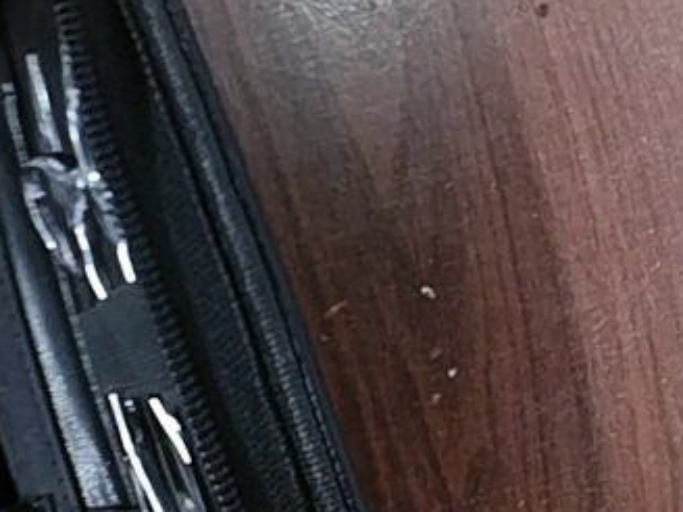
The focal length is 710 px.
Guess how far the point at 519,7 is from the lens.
7.5 inches
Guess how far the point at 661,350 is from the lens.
7.0 inches
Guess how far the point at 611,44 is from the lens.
7.4 inches
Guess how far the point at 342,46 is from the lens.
7.6 inches
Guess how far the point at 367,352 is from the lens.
7.2 inches
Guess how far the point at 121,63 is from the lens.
3.7 inches
